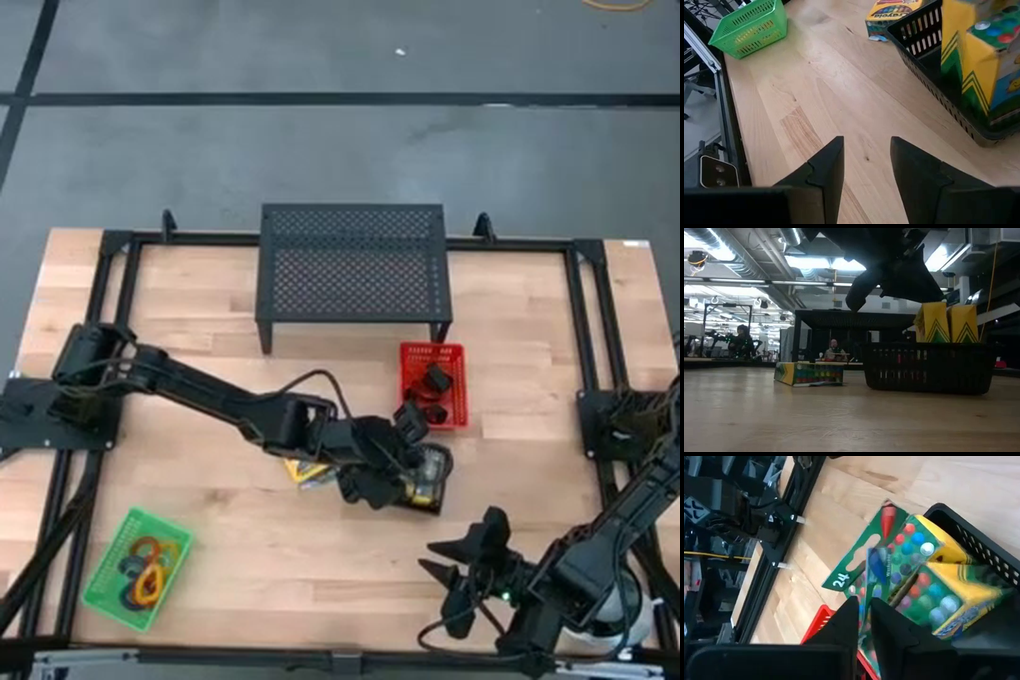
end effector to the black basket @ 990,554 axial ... 0.03 m
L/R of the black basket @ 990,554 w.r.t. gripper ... right
